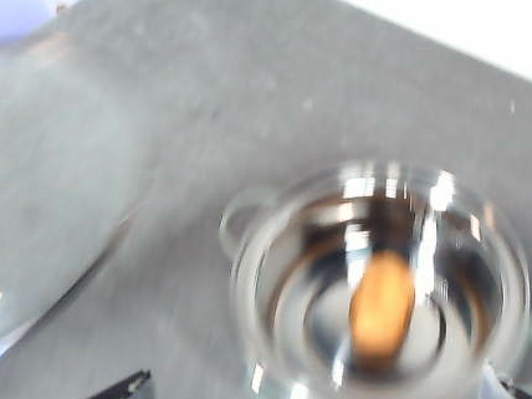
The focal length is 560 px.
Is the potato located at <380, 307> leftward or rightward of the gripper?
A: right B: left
A
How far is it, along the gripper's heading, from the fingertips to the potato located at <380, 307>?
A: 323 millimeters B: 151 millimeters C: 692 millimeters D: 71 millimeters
A
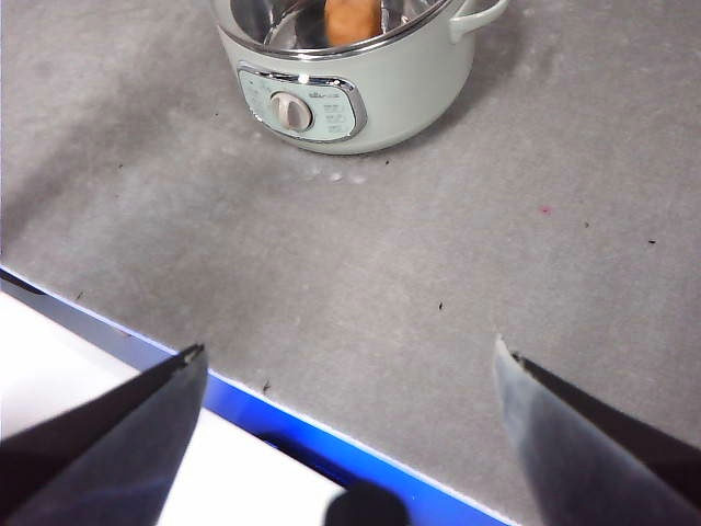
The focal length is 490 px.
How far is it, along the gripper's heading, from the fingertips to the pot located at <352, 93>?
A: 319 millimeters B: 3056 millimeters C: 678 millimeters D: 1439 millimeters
A
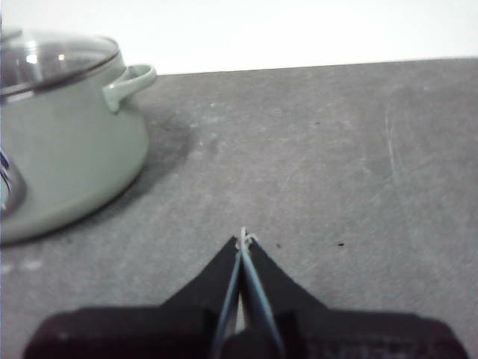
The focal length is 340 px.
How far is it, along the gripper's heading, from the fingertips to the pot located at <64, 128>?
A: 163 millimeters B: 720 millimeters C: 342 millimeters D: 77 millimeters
A
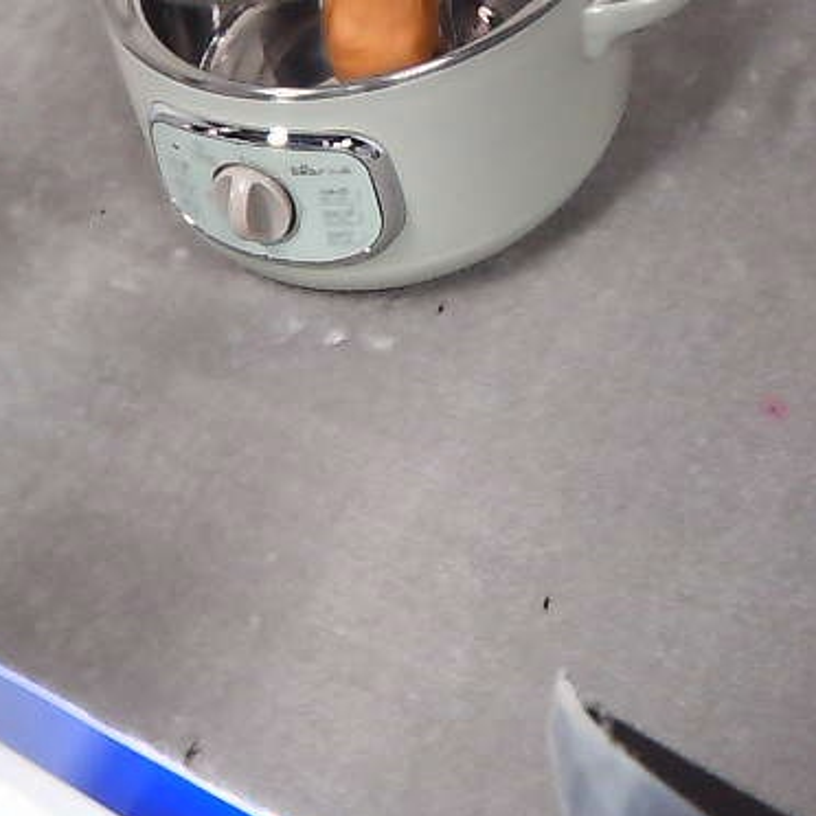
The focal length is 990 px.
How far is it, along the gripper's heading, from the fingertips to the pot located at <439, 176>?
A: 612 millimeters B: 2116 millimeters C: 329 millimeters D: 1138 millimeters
C
